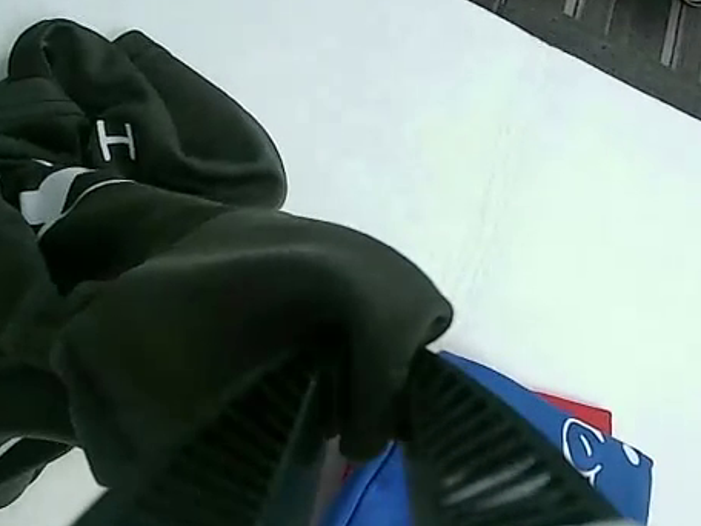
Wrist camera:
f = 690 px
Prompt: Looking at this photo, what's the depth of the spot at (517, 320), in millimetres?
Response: 370mm

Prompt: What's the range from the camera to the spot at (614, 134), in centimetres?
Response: 41cm

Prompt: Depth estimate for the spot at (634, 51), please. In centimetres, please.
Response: 130cm

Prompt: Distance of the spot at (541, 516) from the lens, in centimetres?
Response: 9cm

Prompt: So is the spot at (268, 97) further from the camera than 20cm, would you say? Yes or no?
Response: Yes

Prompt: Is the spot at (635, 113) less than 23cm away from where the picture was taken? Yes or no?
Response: No

